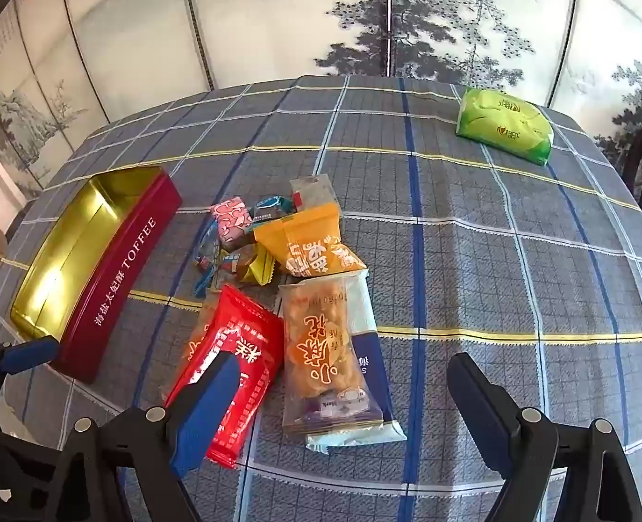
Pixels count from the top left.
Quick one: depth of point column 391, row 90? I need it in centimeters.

43.2 centimeters.

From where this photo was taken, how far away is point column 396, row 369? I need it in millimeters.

178 millimeters.

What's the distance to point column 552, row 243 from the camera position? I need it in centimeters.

21.9 centimeters.

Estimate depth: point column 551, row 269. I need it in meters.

0.204 meters.

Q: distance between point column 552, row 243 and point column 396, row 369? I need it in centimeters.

20.8 centimeters.

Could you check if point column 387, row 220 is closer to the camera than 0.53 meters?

Yes.

